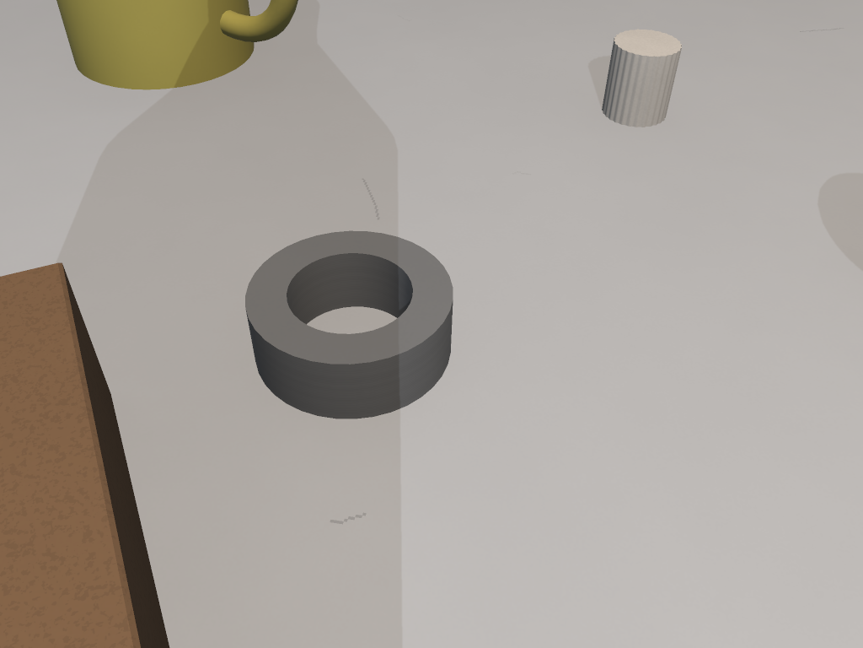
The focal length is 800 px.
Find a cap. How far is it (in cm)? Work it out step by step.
Pixel: (640, 78)
Edges: (633, 126), (650, 30)
Apparent span = √((650 − 633)² + (126 − 30)²) = 97 px
Real span ≈ 3.6 cm
Distance = focal length × real span / apparent span = 800 × 3.6 / 97 = 29.7 cm
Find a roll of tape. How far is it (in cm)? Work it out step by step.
Pixel: (356, 359)
Edges: (249, 325), (451, 325)
Apparent span = 451 − 249 = 202 px
Real span ≈ 4.9 cm
Distance = focal length × real span / apparent span = 800 × 4.9 / 202 = 19.4 cm
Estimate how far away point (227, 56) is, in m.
0.33
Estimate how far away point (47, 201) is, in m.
0.26
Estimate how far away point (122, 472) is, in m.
0.16
